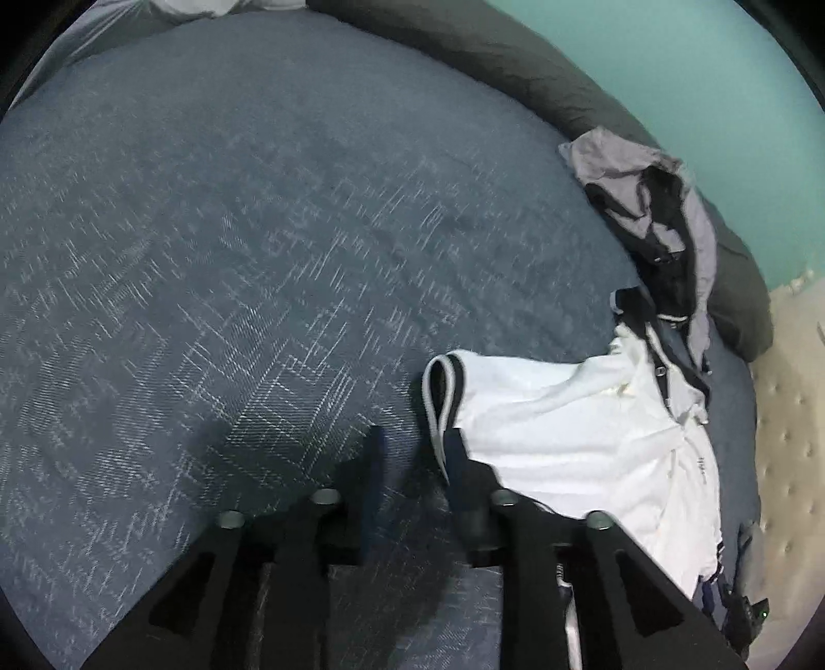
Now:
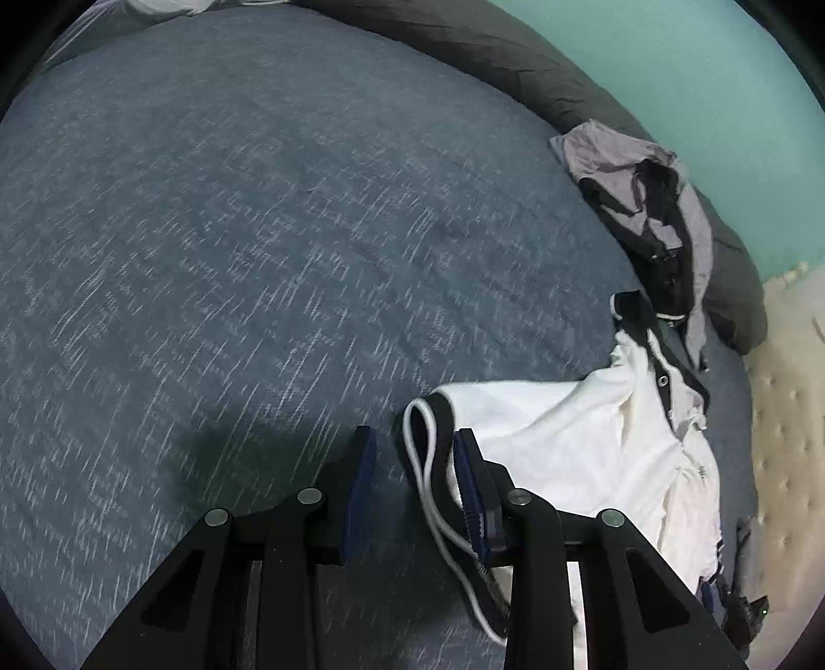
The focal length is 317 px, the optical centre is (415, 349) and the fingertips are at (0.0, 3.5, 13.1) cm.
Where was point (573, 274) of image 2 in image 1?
[575, 270]
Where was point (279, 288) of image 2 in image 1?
[308, 264]
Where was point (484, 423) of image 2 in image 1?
[489, 390]
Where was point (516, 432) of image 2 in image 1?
[517, 403]
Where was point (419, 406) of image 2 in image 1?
[441, 360]
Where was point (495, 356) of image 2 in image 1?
[497, 335]
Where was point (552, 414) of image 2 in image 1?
[549, 392]
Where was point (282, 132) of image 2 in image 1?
[308, 131]
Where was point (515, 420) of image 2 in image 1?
[516, 391]
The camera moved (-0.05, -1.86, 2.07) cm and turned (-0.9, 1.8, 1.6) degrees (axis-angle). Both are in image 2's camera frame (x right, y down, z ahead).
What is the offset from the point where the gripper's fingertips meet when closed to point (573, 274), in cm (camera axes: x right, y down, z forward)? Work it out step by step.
In image 1: (575, 270)
Lens distortion: too large to triangulate
Depth ~ 28.2 cm
Right of the camera ~ 15.8 cm
Down from the camera ~ -7.5 cm
Offset = (right, down, depth) - fingertips = (15.8, -7.5, 28.2) - (0.0, 3.5, 13.1) = (15.8, -11.0, 15.1) cm
If I closed now, would that point be between the fingertips? no
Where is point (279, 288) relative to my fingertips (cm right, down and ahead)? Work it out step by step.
In image 1: (308, 264)
Lens distortion: too large to triangulate
Depth ~ 13.8 cm
Right of the camera ~ -6.4 cm
Down from the camera ~ -2.9 cm
Offset = (right, down, depth) - fingertips = (-6.4, -2.9, 13.8) - (0.0, 3.5, 13.1) = (-6.4, -6.4, 0.7) cm
If I closed now, would that point be between the fingertips? no
